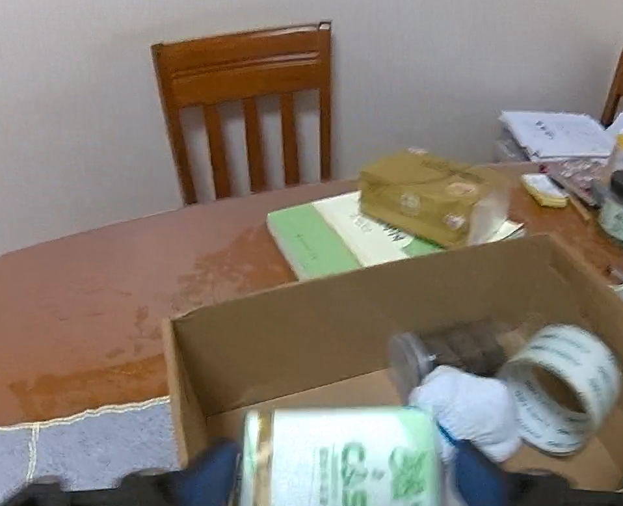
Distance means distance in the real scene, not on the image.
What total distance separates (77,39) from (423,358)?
3.228ft

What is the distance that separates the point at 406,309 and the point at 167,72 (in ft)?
2.747

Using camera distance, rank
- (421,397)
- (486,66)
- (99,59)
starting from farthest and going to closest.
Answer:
1. (486,66)
2. (99,59)
3. (421,397)

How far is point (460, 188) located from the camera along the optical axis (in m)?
0.447

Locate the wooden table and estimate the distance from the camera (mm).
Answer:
[90,292], 481 mm

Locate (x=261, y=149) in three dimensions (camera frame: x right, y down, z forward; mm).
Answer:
(-116, -242, 1108)

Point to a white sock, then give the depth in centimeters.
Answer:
(471,412), 27.7 centimeters

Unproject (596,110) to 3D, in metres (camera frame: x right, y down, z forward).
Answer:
(0.873, -0.487, 1.297)

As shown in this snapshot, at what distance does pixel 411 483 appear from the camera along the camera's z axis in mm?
123

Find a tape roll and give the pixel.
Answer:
(563, 395)

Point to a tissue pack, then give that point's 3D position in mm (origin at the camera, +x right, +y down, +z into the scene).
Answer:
(344, 480), at (9, 63, 124)

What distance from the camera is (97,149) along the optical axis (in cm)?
104.5

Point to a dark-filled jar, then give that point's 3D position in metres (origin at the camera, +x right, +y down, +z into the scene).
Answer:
(446, 350), at (0.096, 0.069, 0.332)

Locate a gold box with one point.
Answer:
[429,195]

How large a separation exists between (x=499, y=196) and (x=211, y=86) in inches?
28.74

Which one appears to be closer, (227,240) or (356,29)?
(227,240)

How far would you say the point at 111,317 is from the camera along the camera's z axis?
44.6 centimetres

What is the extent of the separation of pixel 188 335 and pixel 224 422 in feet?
0.280

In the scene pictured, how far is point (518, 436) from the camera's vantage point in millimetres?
287

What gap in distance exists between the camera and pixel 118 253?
53.5 centimetres

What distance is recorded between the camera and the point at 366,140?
1.217 meters

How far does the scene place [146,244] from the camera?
0.546 m

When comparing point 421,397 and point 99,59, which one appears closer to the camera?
point 421,397
